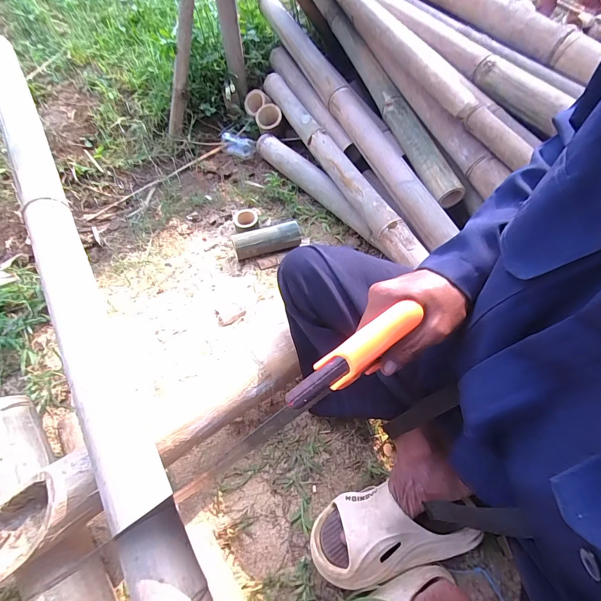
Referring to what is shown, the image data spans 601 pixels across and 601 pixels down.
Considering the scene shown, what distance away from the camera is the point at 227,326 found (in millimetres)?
712

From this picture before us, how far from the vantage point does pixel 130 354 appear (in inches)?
26.22

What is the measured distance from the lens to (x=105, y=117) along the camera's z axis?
0.99 m

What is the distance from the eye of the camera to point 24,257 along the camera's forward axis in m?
0.80

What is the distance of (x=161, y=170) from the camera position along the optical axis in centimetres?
97.4

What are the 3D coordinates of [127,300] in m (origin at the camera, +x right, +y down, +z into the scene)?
(-0.397, -0.001, 0.750)

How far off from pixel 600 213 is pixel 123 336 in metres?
0.75

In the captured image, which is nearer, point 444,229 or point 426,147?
point 444,229

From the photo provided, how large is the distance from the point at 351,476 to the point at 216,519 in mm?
235

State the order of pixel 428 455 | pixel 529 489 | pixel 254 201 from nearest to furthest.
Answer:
pixel 529 489, pixel 428 455, pixel 254 201

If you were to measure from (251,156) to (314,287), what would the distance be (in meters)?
0.70

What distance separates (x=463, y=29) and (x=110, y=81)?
1023 millimetres

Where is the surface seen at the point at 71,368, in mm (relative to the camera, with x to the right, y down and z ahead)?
(-297, 88, 423)

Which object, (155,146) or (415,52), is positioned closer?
(415,52)

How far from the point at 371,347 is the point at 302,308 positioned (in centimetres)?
22.4

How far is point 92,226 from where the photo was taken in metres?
0.86

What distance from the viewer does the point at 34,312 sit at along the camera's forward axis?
0.71 meters

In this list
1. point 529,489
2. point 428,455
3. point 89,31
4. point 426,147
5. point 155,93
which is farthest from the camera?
point 89,31

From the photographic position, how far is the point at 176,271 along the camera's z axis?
79.7 cm

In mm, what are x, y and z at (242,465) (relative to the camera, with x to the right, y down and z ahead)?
(-101, 287, 568)

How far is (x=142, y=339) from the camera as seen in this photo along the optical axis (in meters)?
0.68

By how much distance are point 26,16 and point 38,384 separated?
137.9 cm

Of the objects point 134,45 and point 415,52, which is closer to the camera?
point 415,52
